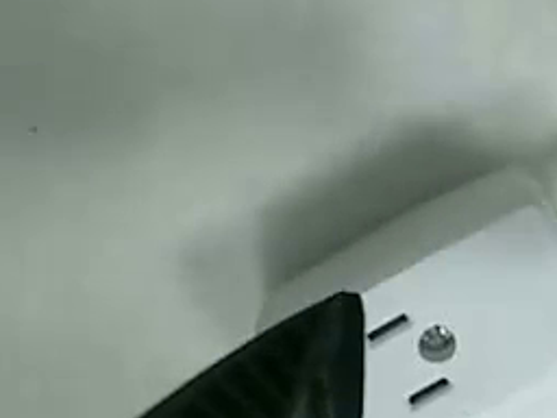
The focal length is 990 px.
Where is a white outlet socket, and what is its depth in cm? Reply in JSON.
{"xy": [471, 301], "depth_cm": 16.3}
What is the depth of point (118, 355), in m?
0.17
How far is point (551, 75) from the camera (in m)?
0.16
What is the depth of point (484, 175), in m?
0.17
